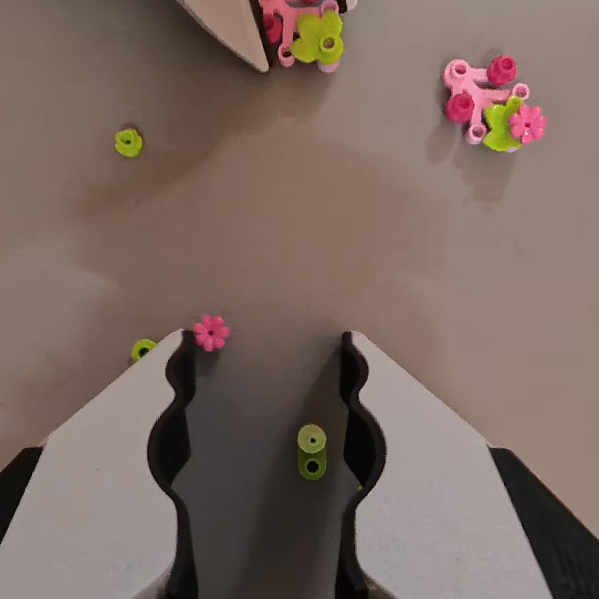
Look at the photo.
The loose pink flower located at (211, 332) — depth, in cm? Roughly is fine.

15cm.

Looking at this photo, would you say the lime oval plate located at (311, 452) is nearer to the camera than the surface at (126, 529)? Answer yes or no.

No.

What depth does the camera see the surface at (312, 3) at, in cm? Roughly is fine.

17cm.

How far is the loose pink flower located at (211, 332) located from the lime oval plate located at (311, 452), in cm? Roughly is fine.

4cm.

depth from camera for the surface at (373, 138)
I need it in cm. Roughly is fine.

17cm.

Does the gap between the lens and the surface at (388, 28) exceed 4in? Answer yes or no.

Yes.

